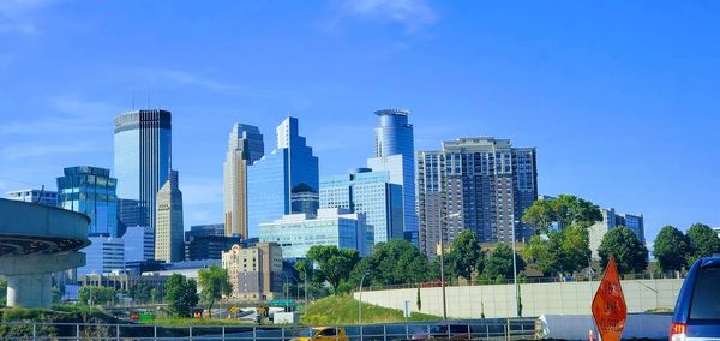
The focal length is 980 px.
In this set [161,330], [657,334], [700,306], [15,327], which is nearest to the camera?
[700,306]

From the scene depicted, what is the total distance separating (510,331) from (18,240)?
99.8 feet

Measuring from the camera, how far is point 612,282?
15.9m

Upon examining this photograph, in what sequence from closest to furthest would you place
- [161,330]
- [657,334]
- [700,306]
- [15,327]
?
1. [700,306]
2. [657,334]
3. [15,327]
4. [161,330]

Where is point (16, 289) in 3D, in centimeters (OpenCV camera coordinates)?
(-2613, 907, 7462)

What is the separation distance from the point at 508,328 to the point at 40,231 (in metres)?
26.6

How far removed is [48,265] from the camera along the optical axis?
251ft

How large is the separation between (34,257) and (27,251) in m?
4.22

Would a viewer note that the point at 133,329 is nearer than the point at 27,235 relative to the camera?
No

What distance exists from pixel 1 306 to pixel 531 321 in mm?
41523

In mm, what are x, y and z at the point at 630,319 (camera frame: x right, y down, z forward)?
(13357, 7374, 48469)

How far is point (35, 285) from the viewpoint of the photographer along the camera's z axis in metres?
75.9

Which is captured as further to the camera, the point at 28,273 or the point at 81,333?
the point at 28,273

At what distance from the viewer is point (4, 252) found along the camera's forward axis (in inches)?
2820

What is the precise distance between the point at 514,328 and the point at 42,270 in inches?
1534

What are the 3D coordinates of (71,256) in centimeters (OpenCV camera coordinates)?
(-2280, 678, 7756)

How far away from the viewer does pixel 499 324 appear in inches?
2124

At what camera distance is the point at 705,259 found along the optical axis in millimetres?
11742

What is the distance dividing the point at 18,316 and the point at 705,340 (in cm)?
6141

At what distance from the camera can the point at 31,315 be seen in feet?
218

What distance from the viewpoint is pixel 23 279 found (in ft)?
248

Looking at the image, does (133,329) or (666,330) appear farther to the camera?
(133,329)

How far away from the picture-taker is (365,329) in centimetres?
6350
